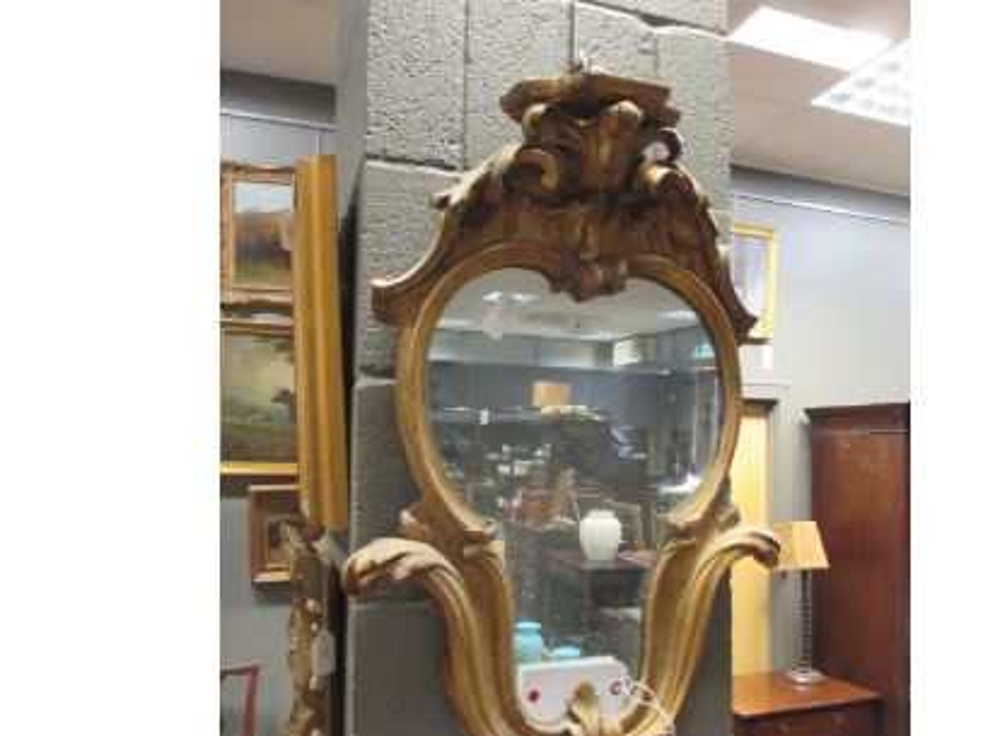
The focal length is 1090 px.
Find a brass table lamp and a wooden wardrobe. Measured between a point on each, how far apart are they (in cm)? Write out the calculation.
Brass table lamp: at (803, 561), depth ≈ 400.8 cm
Wooden wardrobe: at (865, 592), depth ≈ 406.1 cm
Gap across the image ≈ 27.5 cm
Depth gap = 406.1 - 400.8 = 5.3 cm
Straight-line distance = √(gap across the image² + depth gap²) = √(27.5² + 5.3²) = 28.0 cm
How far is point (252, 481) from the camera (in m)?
3.46
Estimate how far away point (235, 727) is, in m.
3.36
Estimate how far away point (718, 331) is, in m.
1.57
